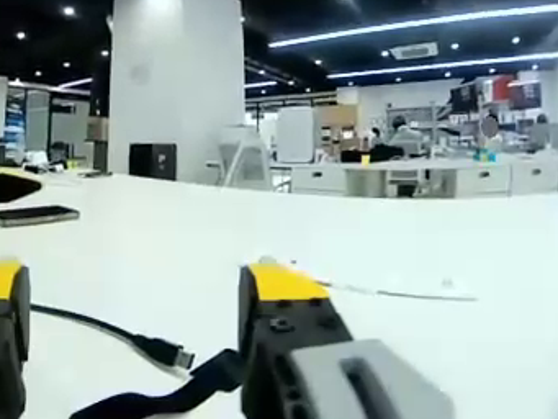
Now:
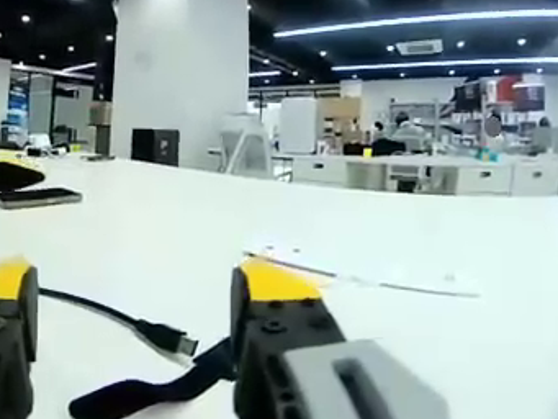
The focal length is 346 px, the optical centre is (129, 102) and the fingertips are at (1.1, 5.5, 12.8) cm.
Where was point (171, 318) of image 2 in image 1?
[167, 333]
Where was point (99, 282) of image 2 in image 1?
[97, 298]
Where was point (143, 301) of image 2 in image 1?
[141, 316]
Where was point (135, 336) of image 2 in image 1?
[132, 351]
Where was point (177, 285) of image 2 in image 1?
[176, 297]
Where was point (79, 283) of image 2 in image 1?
[77, 300]
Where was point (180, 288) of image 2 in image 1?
[180, 300]
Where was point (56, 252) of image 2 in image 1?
[54, 270]
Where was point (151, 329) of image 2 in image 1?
[148, 344]
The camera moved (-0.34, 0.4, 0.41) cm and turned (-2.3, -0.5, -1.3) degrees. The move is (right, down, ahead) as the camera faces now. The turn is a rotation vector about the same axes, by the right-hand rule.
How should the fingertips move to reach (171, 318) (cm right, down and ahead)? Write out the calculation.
In image 1: (167, 333)
Lens distortion: too large to triangulate
Depth by eye ≈ 22.6 cm
Right of the camera ≈ 3.2 cm
Down from the camera ≈ 16.6 cm
From the fingertips = (right, down, depth) - fingertips = (3.2, 16.6, 22.6) - (1.1, 5.5, 12.8) = (2.1, 11.1, 9.8) cm
Would the fingertips close on that exact spot? no
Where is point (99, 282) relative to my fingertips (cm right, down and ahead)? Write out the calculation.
In image 1: (97, 298)
Lens distortion: too large to triangulate
Depth by eye ≈ 28.5 cm
Right of the camera ≈ -2.8 cm
Down from the camera ≈ 16.5 cm
From the fingertips = (right, down, depth) - fingertips = (-2.8, 16.5, 28.5) - (1.1, 5.5, 12.8) = (-3.9, 11.0, 15.7) cm
Would the fingertips close on that exact spot? no
